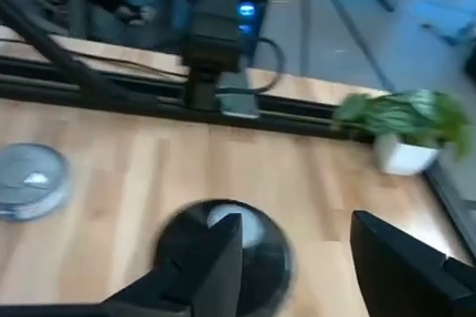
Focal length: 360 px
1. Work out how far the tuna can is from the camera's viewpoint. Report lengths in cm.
36.4cm
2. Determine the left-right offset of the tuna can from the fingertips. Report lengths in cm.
26.6cm to the left
